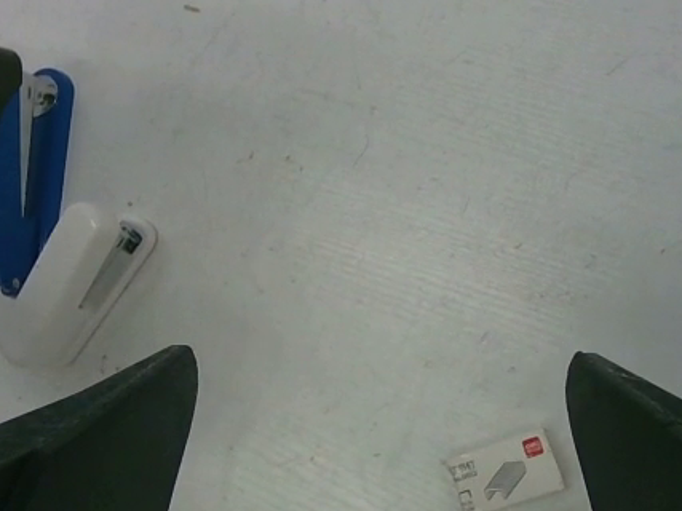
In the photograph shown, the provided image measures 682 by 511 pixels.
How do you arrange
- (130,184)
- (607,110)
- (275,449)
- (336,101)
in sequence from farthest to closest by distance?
(130,184), (336,101), (275,449), (607,110)

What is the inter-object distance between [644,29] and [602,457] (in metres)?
0.281

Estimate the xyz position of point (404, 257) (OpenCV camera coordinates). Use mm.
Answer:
(35, 1, 341)

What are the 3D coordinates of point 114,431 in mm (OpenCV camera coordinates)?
(-37, 29, 106)

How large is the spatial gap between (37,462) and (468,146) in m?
0.293

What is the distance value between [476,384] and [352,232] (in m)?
0.107

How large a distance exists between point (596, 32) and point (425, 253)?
15.0 cm

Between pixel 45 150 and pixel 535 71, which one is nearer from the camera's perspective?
pixel 535 71

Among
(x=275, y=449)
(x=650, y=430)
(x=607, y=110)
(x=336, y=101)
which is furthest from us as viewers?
(x=336, y=101)

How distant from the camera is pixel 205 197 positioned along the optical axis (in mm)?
387

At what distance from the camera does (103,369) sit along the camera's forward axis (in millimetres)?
387

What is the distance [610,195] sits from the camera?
12.30 inches

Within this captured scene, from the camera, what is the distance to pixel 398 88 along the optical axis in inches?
14.21

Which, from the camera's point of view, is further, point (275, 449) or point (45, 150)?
point (45, 150)

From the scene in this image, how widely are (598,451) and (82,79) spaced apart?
0.414 meters

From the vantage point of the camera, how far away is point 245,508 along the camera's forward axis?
1.124 ft

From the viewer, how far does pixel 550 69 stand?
1.099 feet

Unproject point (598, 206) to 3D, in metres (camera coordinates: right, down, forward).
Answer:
(0.132, -0.025, 0.313)

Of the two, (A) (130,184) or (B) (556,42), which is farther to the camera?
(A) (130,184)

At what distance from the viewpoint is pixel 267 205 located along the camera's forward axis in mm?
373

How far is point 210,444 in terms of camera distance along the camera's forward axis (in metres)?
0.356

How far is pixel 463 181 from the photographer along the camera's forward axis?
33.8 cm

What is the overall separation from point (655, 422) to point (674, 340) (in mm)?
226
